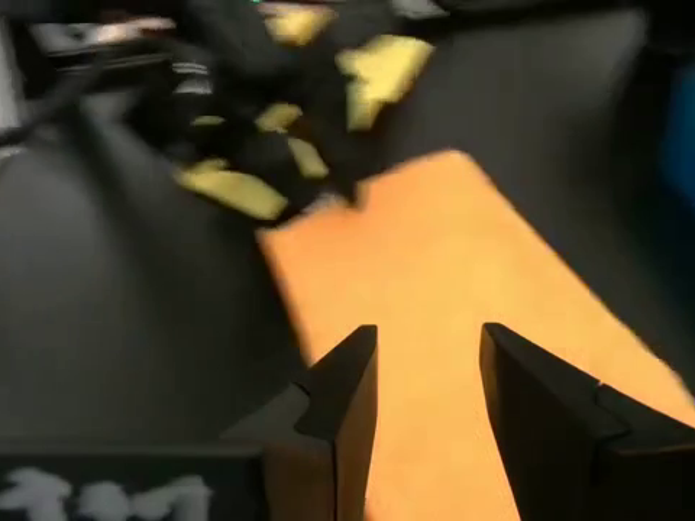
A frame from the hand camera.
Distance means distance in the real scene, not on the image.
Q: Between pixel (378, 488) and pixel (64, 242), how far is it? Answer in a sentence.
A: The actual distance between pixel (64, 242) and pixel (378, 488) is close to 292 millimeters.
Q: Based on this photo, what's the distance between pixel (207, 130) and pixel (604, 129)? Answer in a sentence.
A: The real-world distance between pixel (207, 130) and pixel (604, 129) is approximately 297 millimeters.
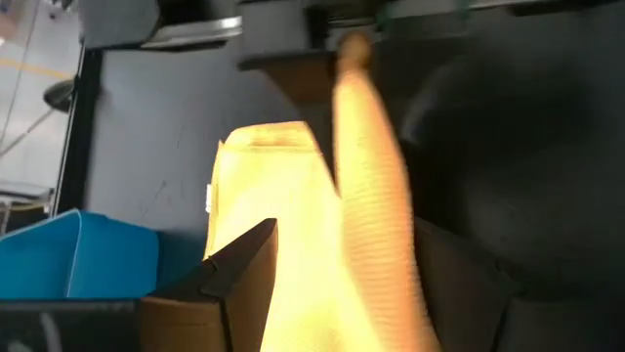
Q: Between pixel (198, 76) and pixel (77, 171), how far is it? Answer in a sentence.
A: The actual distance between pixel (77, 171) and pixel (198, 76) is close to 245 millimeters.
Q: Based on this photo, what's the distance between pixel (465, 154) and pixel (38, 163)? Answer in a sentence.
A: The real-world distance between pixel (465, 154) and pixel (38, 163) is approximately 3802 millimeters.
